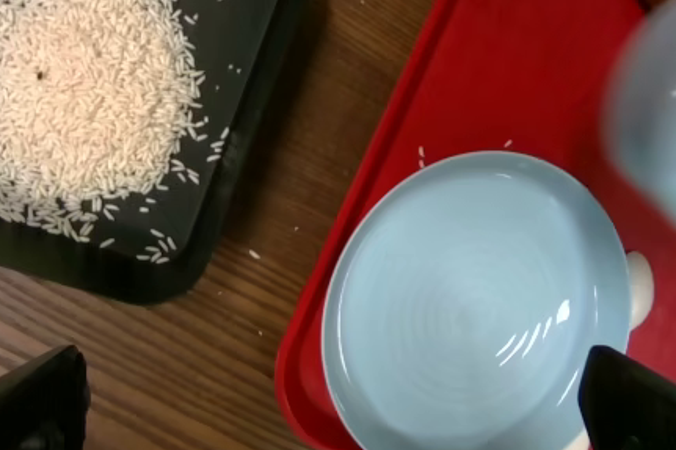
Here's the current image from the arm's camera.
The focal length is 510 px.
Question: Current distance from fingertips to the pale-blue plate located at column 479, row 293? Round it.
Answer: About 21cm.

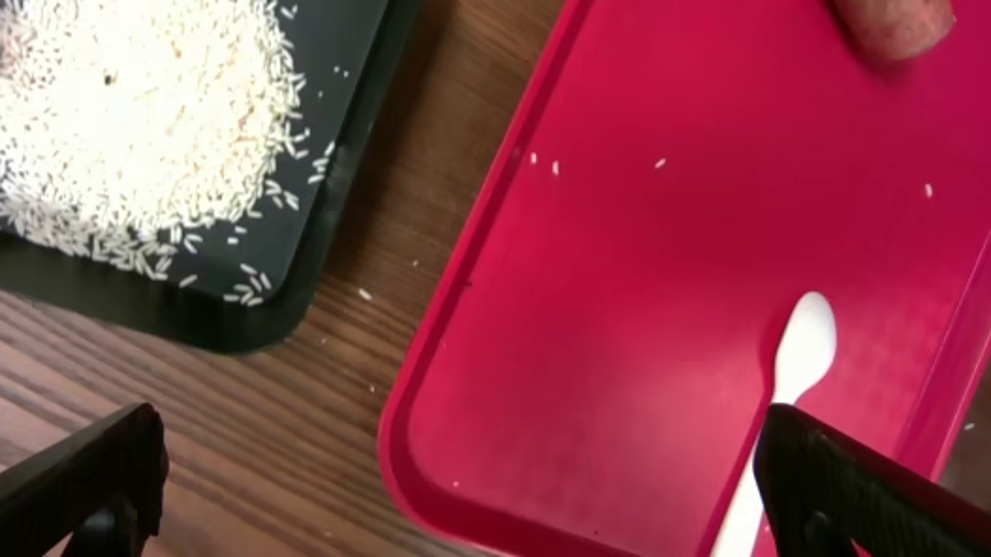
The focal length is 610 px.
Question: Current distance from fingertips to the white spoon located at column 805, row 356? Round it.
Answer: About 28cm.

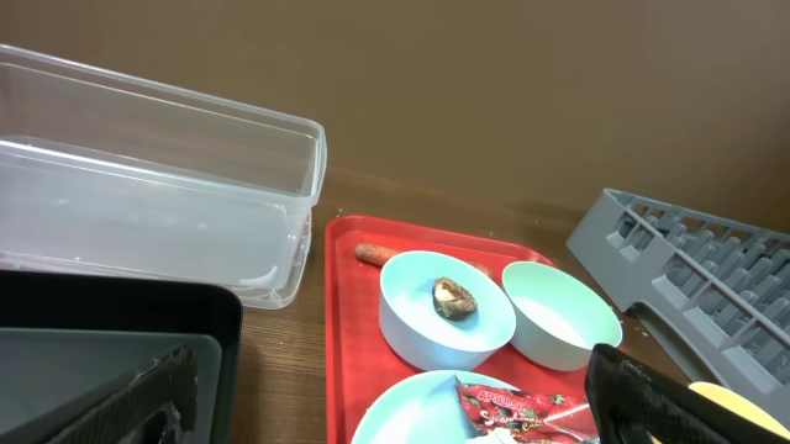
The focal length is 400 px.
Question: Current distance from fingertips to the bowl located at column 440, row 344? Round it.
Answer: About 20cm.

